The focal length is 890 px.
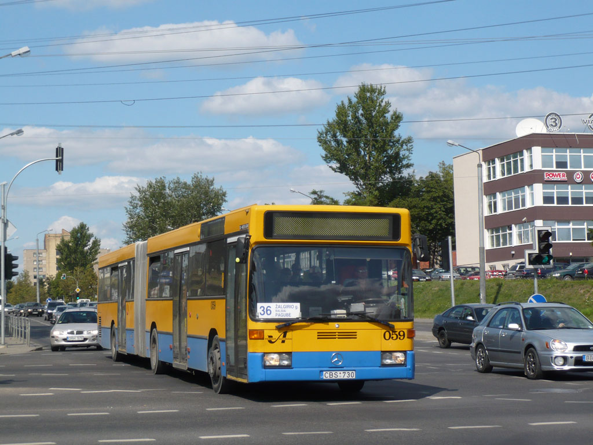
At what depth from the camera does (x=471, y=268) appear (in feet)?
250

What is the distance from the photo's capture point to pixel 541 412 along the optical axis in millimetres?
11695

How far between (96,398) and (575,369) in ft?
27.9

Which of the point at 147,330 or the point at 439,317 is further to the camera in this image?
the point at 439,317

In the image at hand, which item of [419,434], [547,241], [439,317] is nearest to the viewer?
[419,434]

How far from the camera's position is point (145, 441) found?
926 centimetres

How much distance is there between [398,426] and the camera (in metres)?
10.3

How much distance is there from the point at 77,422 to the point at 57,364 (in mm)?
13205

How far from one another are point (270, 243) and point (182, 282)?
4591 millimetres

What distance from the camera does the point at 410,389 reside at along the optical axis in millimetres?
15461

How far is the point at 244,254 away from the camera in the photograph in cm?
1276

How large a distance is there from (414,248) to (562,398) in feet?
10.4

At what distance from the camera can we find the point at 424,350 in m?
28.3

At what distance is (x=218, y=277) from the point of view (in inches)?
576

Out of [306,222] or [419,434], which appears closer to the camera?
[419,434]

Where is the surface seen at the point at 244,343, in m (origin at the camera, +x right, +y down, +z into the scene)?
(-0.76, 1.76, 13.00)

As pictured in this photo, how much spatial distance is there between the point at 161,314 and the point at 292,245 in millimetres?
6503

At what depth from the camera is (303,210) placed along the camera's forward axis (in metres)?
13.3

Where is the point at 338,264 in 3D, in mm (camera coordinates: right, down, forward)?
(615, 615, 13102)

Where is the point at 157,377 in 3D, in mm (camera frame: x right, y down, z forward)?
(-2902, 3241, 18703)

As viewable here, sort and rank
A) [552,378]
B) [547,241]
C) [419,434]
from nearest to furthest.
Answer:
[419,434], [552,378], [547,241]

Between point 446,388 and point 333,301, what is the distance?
153 inches

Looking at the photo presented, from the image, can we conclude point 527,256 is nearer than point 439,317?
Yes
